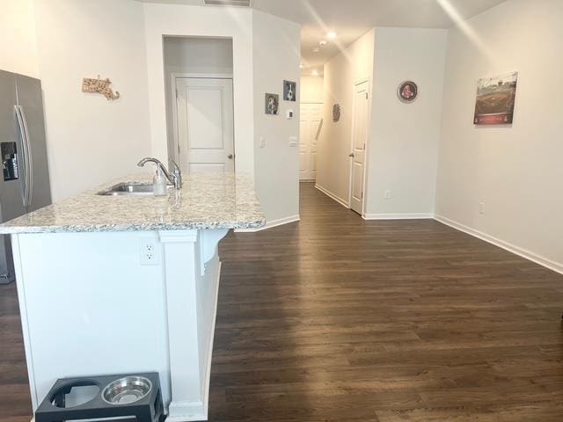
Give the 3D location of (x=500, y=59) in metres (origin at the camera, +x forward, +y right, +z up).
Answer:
(4.20, 2.43, 1.69)

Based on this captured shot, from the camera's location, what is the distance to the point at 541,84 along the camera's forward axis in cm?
363

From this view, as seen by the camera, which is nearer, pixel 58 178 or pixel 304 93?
pixel 58 178

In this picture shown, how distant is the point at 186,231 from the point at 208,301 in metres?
0.94

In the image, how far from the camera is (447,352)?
217 cm

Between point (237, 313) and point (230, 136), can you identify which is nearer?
point (237, 313)

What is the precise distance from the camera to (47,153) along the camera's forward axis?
387 centimetres

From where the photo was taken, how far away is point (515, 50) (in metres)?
3.97

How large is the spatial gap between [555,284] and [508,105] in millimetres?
1967

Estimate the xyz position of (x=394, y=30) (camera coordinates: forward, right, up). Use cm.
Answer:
(517, 155, 247)

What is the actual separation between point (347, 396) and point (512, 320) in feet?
4.74

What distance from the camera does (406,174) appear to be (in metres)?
5.57

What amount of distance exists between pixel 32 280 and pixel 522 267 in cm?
386

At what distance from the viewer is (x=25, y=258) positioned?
1.45 meters

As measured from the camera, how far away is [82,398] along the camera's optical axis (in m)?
1.58

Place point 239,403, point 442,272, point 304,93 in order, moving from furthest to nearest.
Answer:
point 304,93
point 442,272
point 239,403

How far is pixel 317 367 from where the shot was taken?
2021mm

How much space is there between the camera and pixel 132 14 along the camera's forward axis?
4180 mm

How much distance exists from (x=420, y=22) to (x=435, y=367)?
450 centimetres

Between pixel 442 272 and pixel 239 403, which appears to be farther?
pixel 442 272

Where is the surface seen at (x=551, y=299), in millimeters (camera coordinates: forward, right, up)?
(2865, 2044, -670)

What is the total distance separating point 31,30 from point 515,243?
534 cm

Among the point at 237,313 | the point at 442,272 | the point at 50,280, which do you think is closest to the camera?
the point at 50,280
